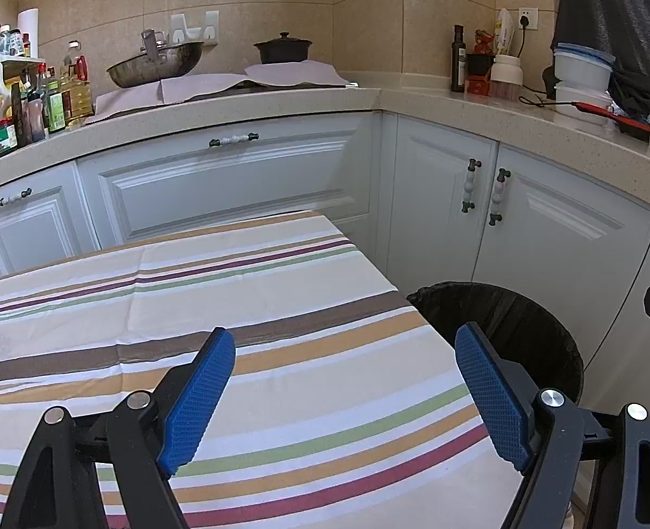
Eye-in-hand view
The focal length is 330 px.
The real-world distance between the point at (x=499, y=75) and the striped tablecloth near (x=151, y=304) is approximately 42.4 inches.
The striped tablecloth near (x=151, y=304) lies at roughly 13.6 inches from the camera.
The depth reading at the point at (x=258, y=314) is 13.1 inches.
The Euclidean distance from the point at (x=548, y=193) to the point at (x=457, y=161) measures 9.2 inches.
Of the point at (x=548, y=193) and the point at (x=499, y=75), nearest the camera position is the point at (x=548, y=193).
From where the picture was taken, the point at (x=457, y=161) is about 25.9 inches away.
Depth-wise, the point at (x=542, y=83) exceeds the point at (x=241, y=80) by 4.4 inches.
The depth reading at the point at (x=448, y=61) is 35.2 inches.
